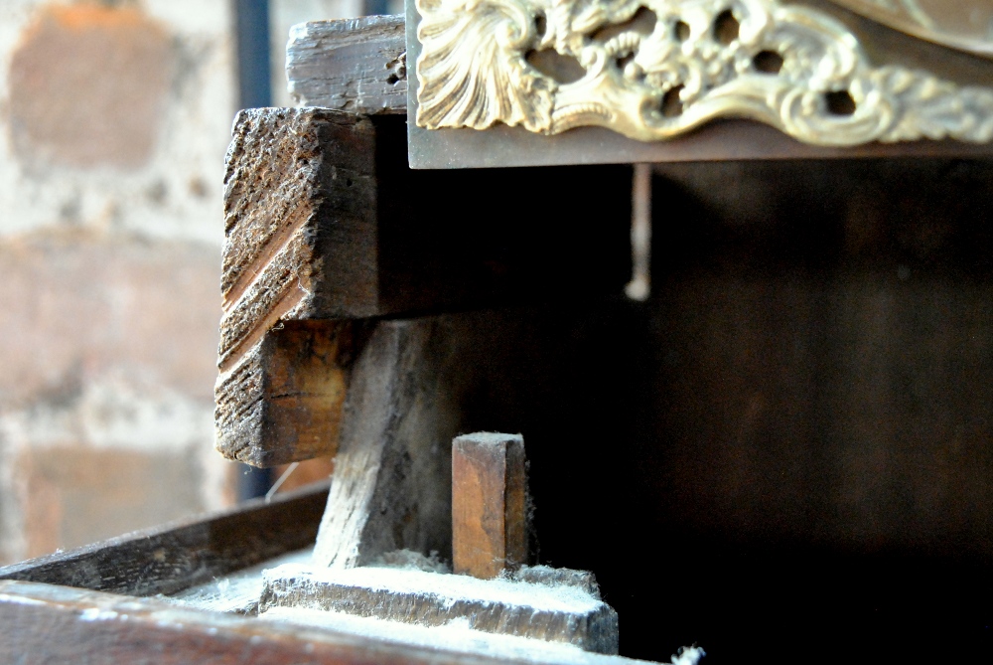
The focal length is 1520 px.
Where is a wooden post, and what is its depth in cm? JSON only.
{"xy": [489, 504], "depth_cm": 52.1}
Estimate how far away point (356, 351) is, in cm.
58.7
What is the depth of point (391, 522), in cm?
57.1
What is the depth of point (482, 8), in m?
0.499
